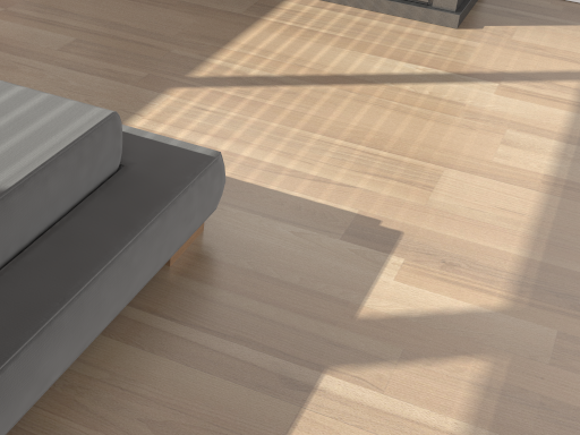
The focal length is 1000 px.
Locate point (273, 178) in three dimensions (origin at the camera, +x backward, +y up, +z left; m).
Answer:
(-2.38, 0.09, 0.04)

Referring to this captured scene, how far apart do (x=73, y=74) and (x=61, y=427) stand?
1408 millimetres

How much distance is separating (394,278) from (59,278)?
74 centimetres

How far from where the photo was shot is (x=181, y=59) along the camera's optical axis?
2.95 meters

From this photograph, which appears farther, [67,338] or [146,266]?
[146,266]

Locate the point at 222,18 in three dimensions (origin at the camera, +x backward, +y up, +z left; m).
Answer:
(-3.28, 0.66, 0.22)

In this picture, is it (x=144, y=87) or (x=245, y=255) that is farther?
(x=144, y=87)

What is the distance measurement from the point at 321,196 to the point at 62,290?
0.87 meters

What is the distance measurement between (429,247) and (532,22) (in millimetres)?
1643

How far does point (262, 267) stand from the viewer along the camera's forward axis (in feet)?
6.74

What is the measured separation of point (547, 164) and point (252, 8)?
1249 millimetres

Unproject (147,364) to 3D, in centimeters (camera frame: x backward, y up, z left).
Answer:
(-176, -26, 25)

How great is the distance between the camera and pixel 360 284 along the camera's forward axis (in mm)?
2042

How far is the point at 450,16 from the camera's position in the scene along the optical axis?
340 centimetres

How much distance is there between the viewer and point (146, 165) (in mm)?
1976

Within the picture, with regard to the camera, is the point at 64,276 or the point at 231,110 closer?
the point at 64,276

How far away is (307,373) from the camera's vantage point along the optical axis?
1.79 m

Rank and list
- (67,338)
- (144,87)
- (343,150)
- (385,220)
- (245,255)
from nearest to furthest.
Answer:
(67,338) < (245,255) < (385,220) < (343,150) < (144,87)

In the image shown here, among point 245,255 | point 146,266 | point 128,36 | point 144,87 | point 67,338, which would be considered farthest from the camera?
point 128,36

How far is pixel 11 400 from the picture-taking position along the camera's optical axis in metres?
1.46

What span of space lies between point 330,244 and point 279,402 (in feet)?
1.72

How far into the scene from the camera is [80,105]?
1.90 m

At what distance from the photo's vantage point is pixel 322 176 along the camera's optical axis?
95.1 inches
